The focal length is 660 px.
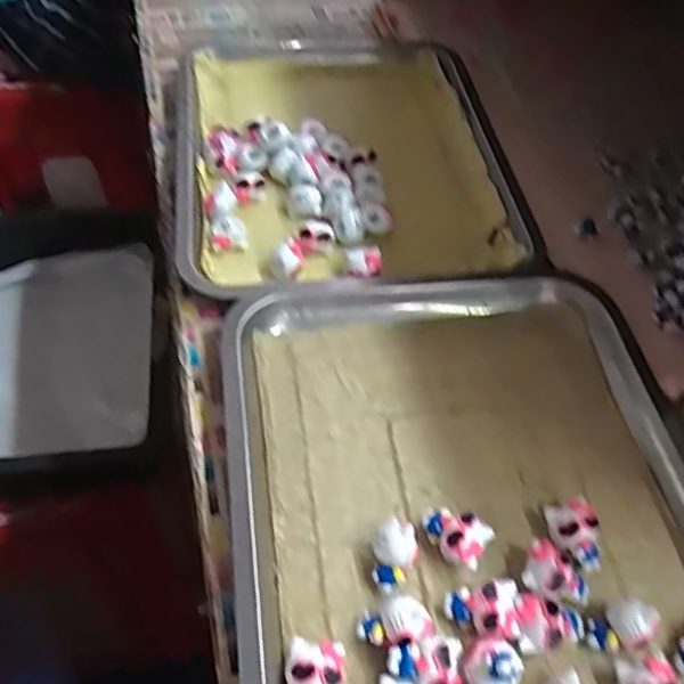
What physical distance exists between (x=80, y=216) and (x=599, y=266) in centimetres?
55.7

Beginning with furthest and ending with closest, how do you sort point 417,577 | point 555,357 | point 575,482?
1. point 555,357
2. point 575,482
3. point 417,577

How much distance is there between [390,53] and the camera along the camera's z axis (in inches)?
25.32

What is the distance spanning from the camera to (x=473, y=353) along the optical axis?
16.86 inches

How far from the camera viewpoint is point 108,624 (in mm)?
645

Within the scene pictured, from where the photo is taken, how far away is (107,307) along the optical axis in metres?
0.722

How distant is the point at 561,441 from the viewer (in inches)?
15.64

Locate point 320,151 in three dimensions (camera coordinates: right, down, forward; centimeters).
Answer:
(-1.7, -15.2, 52.4)

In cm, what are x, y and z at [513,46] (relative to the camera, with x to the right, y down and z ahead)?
(17.3, -29.8, 66.3)

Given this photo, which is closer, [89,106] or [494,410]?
[494,410]

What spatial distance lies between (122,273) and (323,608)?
0.518 meters

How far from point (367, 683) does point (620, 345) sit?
263 mm

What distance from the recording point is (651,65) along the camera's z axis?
0.950 metres

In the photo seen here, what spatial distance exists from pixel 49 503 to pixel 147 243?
0.302m

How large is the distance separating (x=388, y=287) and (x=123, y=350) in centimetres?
35.8

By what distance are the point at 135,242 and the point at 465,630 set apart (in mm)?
574

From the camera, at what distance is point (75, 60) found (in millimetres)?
1048

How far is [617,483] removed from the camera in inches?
15.11

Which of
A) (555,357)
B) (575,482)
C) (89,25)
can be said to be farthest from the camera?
(89,25)

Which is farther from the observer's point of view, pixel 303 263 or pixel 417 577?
pixel 303 263

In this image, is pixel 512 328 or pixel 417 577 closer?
pixel 417 577

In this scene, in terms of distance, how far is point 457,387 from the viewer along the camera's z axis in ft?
1.358

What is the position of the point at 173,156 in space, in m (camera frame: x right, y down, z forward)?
(-0.136, -0.150, 0.531)
